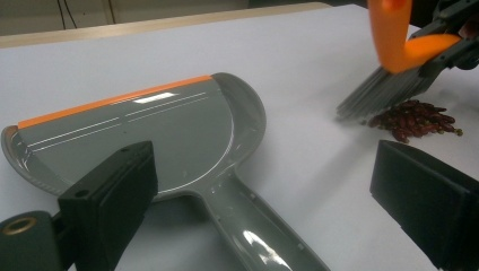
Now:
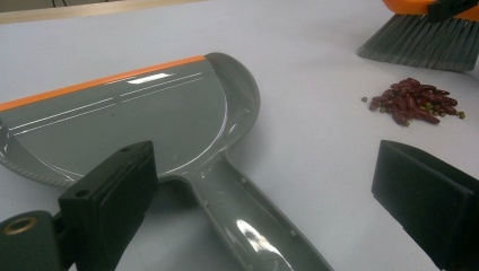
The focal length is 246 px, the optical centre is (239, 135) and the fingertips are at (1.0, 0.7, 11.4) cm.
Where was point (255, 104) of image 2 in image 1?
[261, 123]
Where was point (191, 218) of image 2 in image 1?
[202, 232]
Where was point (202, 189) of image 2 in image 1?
[213, 204]
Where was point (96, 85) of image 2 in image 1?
[103, 105]
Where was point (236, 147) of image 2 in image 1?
[243, 164]
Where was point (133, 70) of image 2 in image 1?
[139, 90]
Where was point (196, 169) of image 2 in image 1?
[206, 185]
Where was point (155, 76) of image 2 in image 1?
[161, 95]
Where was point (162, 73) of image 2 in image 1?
[168, 93]
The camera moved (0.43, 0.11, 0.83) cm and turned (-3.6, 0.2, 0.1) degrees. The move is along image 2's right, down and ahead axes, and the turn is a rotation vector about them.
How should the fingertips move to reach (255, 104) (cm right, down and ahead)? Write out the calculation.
Match in image 1: (261, 123)
Lens distortion: small
Without the rotation = (261, 123) rotated by (3.6, -0.2, -0.1) degrees = (260, 107)
Shift in x = 260 - 255 = 5 px, too small to triangulate
Estimated depth ≈ 18.6 cm
Right of the camera = (x - centre x) · depth / focal length = (255 - 239) · 18.6 / 246 = 1.2 cm
Down from the camera = (y - centre y) · depth / focal length = (104 - 135) · 18.6 / 246 = -2.3 cm
Offset = (right, down, depth) - fingertips = (1.2, -2.3, 18.6) - (1.0, 0.7, 11.4) = (0.2, -3.0, 7.2) cm
Between the fingers? no
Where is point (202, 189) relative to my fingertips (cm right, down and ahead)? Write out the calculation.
Match in image 1: (213, 204)
Lens distortion: small
Without the rotation = (213, 204) rotated by (3.6, -0.2, -0.1) degrees = (213, 188)
Shift in x = 213 - 202 = 11 px
Pixels from centre = 213 - 239 = -26 px
Depth = (focal length · move right - pixels from centre · move ahead) / shift = (246 · 0.43 - (-26) · 0.83) / 11 = (105.78 - (-21.58)) / 11 = 127.36 / 11 = 11.6 cm
Right of the camera = (x - centre x) · depth / focal length = (202 - 239) · 11.6 / 246 = -1.7 cm
Down from the camera = (y - centre y) · depth / focal length = (189 - 135) · 11.6 / 246 = 2.5 cm
Offset = (right, down, depth) - fingertips = (-1.7, 2.5, 11.6) - (1.0, 0.7, 11.4) = (-2.7, 1.8, 0.2) cm
Between the fingers? maybe
